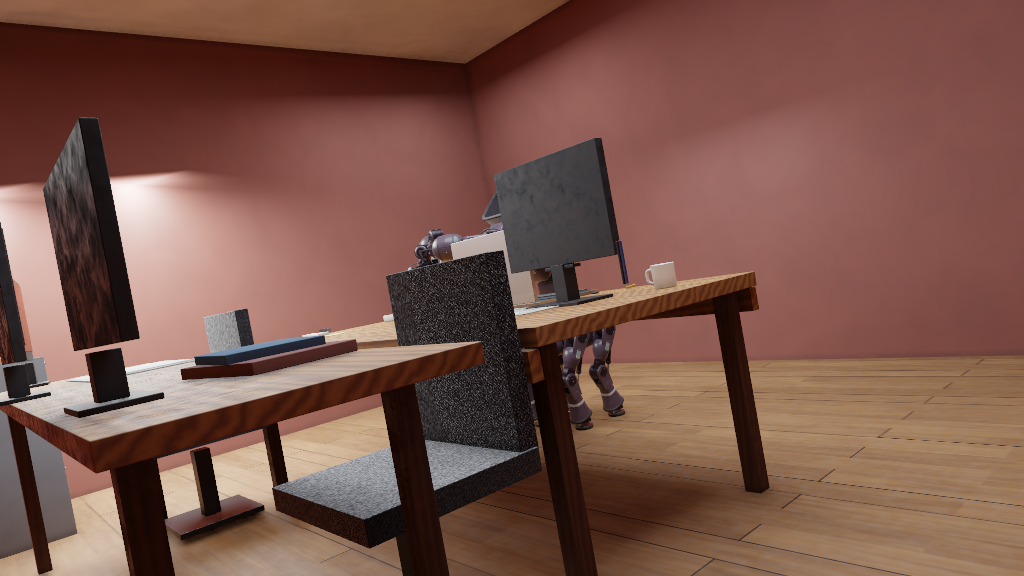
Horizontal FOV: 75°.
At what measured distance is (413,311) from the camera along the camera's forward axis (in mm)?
1881

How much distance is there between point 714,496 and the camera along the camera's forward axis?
233.3 centimetres

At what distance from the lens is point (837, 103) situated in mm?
4002

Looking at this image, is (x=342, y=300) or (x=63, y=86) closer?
(x=63, y=86)

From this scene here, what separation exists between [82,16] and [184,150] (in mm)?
994

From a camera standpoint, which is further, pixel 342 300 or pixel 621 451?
pixel 342 300

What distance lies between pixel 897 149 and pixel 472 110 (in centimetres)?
387.3

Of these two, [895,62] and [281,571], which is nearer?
[281,571]

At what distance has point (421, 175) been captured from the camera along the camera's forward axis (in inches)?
238.90

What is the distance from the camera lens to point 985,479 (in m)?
2.077

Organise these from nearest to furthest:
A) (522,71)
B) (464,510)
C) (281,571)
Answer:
1. (281,571)
2. (464,510)
3. (522,71)

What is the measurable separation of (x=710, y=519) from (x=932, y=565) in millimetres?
644

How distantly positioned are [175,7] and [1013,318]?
530.2cm

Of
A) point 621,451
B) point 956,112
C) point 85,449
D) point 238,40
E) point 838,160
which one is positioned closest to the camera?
point 85,449

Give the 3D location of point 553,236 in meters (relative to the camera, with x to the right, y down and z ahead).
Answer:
(0.145, -0.180, 2.330)

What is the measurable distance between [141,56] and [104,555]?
3.387 meters

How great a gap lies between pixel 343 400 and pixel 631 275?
14.892 ft

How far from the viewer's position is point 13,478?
10.462 feet

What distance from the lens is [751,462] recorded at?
2.293 m

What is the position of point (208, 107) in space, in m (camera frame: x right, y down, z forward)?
(-2.234, -1.329, 4.920)

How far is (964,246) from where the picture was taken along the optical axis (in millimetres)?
3621

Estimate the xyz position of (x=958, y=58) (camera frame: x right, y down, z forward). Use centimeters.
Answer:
(234.9, -120.8, 351.7)

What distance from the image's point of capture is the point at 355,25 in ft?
16.963
